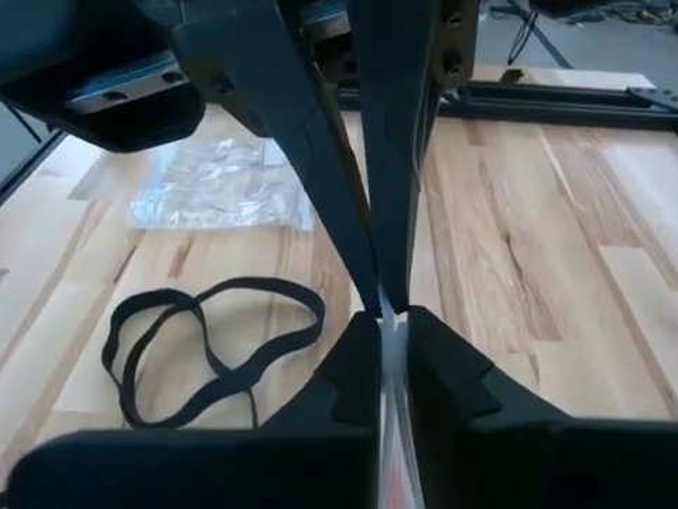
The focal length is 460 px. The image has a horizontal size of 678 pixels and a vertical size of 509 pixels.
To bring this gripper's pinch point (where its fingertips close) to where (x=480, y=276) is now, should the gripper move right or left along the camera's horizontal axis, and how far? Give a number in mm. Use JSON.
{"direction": "right", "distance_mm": 104}

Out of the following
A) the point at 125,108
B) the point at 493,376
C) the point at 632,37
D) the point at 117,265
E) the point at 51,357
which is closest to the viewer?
the point at 493,376

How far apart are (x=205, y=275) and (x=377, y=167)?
0.281 meters

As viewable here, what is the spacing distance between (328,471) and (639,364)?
1.174ft

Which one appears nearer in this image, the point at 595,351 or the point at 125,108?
the point at 125,108

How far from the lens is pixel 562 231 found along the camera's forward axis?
1.379 feet

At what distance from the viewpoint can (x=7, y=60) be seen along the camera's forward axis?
0.117 metres

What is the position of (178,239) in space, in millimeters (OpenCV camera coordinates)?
(-135, -13, 391)

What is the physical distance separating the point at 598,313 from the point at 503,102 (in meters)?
0.328

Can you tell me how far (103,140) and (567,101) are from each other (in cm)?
60.6

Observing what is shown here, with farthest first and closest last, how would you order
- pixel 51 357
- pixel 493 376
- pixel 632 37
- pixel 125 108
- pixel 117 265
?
pixel 632 37 > pixel 117 265 > pixel 51 357 > pixel 125 108 > pixel 493 376

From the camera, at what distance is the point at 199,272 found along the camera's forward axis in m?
0.366

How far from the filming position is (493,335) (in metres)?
0.331

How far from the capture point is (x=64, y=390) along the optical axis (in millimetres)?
287

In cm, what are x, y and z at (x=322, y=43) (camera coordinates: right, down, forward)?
(-0.5, -6.0, 12.9)

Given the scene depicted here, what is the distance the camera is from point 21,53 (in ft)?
0.382

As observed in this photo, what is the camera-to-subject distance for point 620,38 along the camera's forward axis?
325.4cm

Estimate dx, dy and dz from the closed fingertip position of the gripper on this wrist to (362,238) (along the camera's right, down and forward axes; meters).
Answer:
(-0.006, -0.022, 0.003)

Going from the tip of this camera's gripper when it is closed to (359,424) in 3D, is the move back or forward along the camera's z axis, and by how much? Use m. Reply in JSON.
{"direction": "back", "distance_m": 0.051}

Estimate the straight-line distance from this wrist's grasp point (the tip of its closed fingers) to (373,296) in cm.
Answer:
1.0

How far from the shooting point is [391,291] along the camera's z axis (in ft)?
0.366

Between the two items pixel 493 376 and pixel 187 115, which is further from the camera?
pixel 187 115

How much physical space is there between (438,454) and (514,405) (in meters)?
0.019

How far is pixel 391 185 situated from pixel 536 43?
143.31 inches

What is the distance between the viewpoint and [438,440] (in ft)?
0.242

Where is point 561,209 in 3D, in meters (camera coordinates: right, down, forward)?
(0.217, -0.043, 0.444)

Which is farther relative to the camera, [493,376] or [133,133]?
[133,133]
